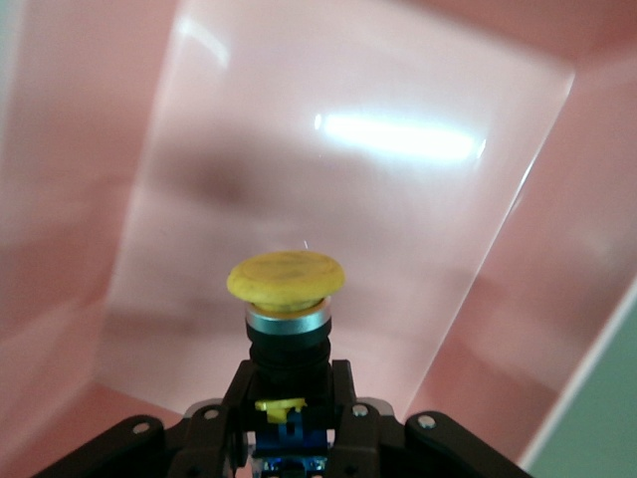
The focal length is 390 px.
| viewer distance to the button at x=287, y=299 (mm) | 113 |
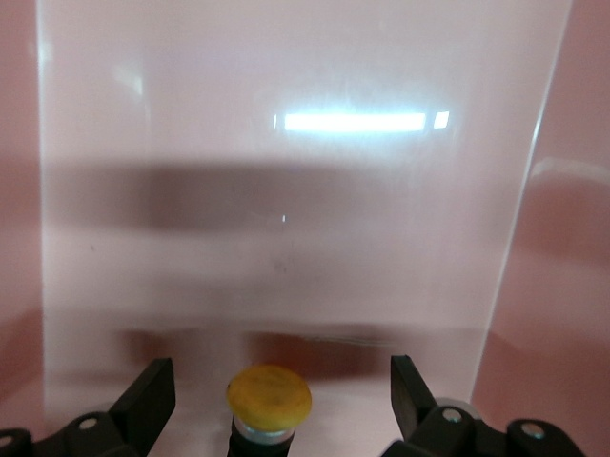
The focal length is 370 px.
| viewer distance to pixel x=513, y=21 (mm) | 150 |
